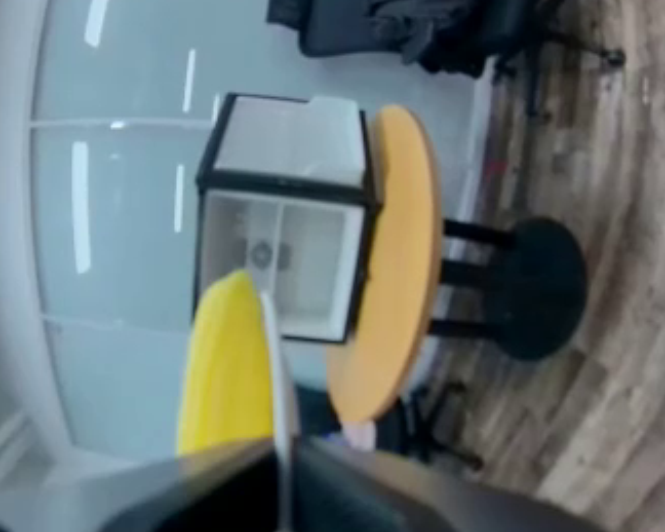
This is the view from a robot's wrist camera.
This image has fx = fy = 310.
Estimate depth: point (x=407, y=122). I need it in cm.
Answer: approximately 68.0 cm
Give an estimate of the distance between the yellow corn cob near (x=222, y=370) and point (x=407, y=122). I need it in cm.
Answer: approximately 70.3 cm
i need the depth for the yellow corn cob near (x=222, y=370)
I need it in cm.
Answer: approximately 12.8 cm
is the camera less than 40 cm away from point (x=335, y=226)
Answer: no
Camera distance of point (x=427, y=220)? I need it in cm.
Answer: approximately 55.0 cm
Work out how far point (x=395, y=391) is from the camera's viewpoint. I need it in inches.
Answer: approximately 23.4 in
